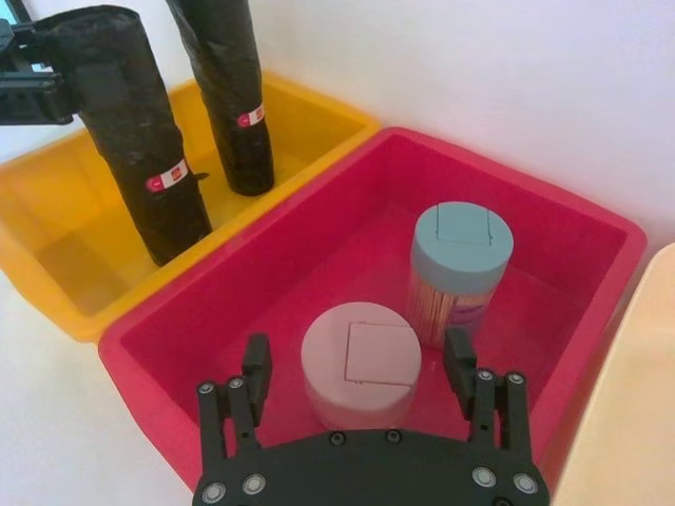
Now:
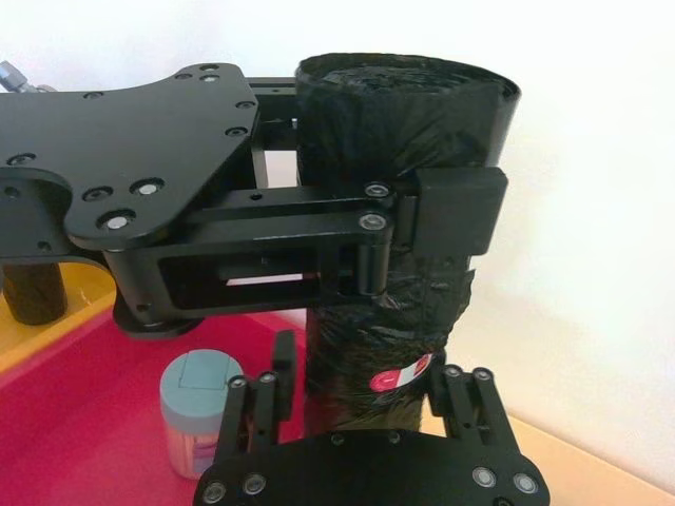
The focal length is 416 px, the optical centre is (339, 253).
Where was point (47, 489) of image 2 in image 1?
[297, 345]
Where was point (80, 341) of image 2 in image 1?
[311, 198]
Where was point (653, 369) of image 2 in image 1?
out of view
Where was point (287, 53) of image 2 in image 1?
out of view
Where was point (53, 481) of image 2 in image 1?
[299, 338]
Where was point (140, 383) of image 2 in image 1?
[361, 252]
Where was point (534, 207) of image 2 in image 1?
out of view
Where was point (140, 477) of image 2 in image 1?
hidden
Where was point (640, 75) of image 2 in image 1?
out of view
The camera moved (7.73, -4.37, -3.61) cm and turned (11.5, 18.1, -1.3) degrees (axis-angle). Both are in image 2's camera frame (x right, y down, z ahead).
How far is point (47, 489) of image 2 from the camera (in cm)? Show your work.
In image 1: (297, 345)
Lens distortion: small
Corrected for the turn = (297, 345) rotated by (-11.5, -18.1, 1.3) degrees = (142, 449)
Shift in x = 142 - 47 = 95 px
Pixels from centre = 142 - 339 = -197 px
Depth = (focal length · move right - pixels from centre · move ahead) / shift = (416 · 7.73 - (-197) · (-3.61)) / 95 = (3215.68 - 711.17) / 95 = 2504.51 / 95 = 26.4 cm
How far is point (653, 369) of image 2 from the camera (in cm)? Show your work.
In image 1: out of view, so can't triangulate
Estimated depth ≈ 23.0 cm
